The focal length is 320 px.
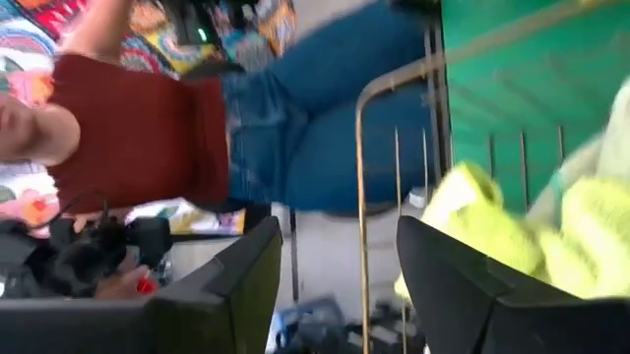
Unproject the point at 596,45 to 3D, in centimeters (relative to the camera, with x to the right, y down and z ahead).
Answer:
(19.3, -9.0, 21.6)

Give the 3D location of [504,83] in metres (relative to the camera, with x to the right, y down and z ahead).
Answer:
(0.161, -0.079, 0.266)

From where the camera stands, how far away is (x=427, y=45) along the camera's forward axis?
33.3 centimetres

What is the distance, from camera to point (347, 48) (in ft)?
1.801

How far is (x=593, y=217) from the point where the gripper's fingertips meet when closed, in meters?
0.131

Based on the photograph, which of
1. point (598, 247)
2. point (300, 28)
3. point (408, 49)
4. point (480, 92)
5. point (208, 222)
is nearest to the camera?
point (598, 247)

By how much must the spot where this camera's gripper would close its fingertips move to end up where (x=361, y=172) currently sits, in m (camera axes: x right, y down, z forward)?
(0.024, -0.021, 0.121)

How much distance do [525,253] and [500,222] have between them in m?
0.021

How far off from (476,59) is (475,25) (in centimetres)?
3.2

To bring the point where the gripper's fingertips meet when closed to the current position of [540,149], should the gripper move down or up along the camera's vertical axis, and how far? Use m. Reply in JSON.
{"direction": "up", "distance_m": 0.039}

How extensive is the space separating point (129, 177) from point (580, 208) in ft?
1.985

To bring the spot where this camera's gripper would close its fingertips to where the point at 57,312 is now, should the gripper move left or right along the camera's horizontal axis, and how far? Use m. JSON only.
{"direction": "left", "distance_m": 0.038}

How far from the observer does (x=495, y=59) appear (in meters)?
0.271

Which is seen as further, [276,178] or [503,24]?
[276,178]

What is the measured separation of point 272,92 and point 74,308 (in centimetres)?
65.8

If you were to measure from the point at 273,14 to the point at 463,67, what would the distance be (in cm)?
218.0

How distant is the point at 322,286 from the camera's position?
150.7 centimetres

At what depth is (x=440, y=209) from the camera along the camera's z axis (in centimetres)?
21.5

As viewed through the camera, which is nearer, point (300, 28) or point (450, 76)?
point (450, 76)

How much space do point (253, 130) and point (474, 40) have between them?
0.442 m

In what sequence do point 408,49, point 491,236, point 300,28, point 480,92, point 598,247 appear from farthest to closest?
point 300,28, point 408,49, point 480,92, point 491,236, point 598,247

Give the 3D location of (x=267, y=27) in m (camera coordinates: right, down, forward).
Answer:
(-0.317, -1.019, 2.159)

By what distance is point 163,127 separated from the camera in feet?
1.886

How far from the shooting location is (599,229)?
14.9cm

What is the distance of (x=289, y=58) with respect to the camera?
0.659 m

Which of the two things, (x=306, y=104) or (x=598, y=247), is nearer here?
(x=598, y=247)

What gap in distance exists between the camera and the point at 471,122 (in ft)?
0.949
